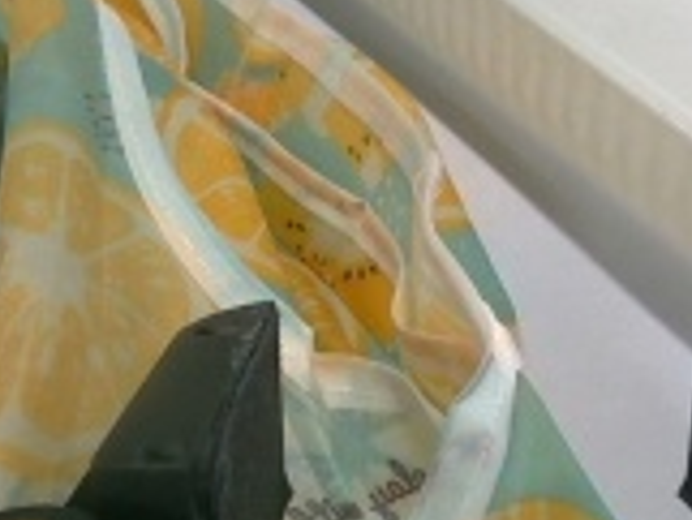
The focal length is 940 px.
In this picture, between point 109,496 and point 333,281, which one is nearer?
point 109,496

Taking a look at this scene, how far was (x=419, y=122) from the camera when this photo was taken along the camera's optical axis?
0.518 feet

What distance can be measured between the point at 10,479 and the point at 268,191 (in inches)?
3.71

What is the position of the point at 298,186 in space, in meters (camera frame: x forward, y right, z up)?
(0.181, -0.008, 0.013)

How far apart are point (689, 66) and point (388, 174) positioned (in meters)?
0.086

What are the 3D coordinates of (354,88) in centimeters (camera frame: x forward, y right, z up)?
(17.8, 0.2, 3.2)

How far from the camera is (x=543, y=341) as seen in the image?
7.00 inches

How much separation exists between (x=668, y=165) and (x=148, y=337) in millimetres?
95

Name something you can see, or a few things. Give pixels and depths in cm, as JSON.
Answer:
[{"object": "cloth bag", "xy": [388, 453], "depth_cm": 12.5}]

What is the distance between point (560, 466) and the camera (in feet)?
0.343

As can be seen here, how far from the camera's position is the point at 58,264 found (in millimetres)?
122

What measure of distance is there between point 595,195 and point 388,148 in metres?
0.055

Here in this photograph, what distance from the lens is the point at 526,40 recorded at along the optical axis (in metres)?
0.185

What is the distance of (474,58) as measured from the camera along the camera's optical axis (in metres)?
0.212

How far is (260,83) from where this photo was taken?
199 millimetres

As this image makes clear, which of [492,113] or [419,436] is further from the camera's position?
[492,113]

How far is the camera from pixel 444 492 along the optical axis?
0.324 ft

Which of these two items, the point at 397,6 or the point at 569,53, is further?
the point at 397,6
